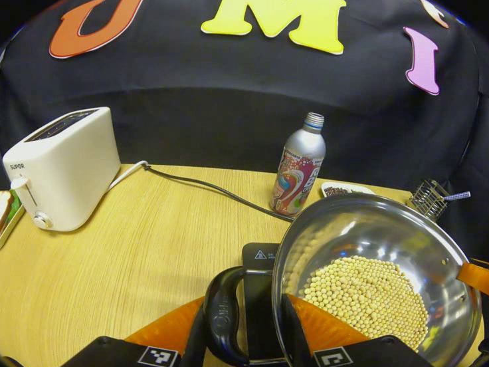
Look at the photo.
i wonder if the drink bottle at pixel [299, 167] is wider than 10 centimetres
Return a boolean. False
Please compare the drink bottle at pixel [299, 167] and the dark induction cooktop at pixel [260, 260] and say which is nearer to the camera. dark induction cooktop
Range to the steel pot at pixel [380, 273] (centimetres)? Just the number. 21.5
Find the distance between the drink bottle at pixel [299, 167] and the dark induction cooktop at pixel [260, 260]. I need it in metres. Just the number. 0.151
